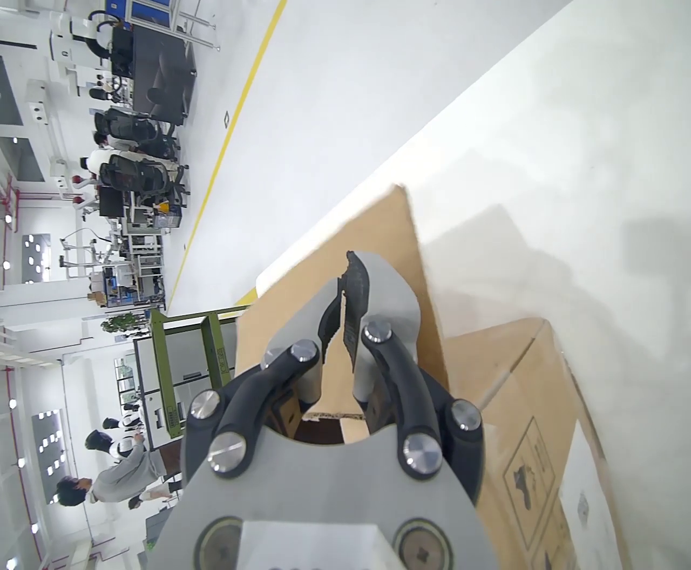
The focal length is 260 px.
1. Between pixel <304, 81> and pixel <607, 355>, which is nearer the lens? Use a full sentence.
Of pixel <607, 355> and pixel <304, 81>, the shallower in depth is pixel <607, 355>.
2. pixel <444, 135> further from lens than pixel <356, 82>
No.
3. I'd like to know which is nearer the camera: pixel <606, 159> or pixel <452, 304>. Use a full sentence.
Of pixel <606, 159> and pixel <452, 304>, the shallower in depth is pixel <606, 159>.
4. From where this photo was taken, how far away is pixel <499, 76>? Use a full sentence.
In this image, the depth of pixel <499, 76> is roughly 18.5 cm.
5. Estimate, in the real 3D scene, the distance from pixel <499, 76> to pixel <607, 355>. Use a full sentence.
distance from pixel <499, 76> to pixel <607, 355> is roughly 22.1 cm
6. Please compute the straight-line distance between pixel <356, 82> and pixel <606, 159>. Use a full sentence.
The estimated distance from pixel <606, 159> to pixel <356, 82> is 125.3 cm.
